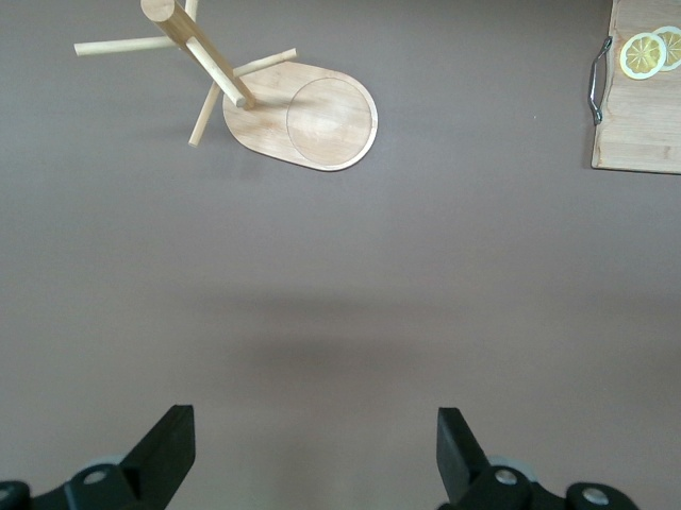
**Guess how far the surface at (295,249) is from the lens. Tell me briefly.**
It's 0.613 metres away.

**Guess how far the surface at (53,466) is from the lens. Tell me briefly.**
I'd estimate 0.658 metres.

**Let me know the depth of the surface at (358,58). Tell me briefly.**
Around 0.578 metres.

